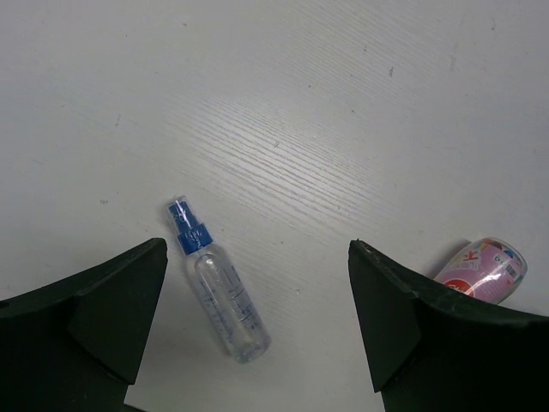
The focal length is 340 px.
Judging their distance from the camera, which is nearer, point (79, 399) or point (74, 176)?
point (79, 399)

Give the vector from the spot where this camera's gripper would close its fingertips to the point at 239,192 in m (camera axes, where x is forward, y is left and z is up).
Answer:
(0.126, 0.018, 0.030)

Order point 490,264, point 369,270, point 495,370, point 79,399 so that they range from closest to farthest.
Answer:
point 495,370
point 79,399
point 369,270
point 490,264

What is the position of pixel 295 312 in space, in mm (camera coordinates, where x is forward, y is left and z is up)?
(282, -23, -86)

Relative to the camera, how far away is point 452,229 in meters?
0.309

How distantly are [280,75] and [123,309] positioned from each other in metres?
0.233

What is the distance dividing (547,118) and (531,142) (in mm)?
32

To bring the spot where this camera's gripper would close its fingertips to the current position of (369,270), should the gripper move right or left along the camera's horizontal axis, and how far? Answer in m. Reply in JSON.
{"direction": "right", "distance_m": 0.041}

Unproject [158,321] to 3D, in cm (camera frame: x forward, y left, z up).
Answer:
(26.3, 8.6, -8.8)

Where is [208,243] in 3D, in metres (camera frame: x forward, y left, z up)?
(0.249, 0.044, -0.025)

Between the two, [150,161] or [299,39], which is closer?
[150,161]

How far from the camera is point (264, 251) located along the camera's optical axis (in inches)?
10.94

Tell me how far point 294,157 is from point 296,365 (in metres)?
0.174

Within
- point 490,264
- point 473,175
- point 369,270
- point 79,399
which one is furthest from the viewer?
point 473,175

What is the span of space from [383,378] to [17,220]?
0.266 m

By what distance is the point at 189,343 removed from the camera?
0.266 metres

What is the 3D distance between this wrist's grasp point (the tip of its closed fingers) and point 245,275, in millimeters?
132

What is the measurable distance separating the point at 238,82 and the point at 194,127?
53mm

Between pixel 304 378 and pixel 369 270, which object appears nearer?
pixel 369 270

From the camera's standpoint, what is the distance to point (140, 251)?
12.5 cm

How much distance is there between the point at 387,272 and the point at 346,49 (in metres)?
0.251

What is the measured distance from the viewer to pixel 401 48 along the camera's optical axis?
0.303 metres

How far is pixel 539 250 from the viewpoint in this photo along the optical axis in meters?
0.326

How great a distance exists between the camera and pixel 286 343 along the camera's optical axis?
28.0 cm

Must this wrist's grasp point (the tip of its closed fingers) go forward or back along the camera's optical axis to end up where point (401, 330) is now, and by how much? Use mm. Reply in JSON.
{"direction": "back", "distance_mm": 60}

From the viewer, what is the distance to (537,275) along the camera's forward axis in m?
0.325

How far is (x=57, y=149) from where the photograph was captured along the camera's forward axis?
0.251 metres
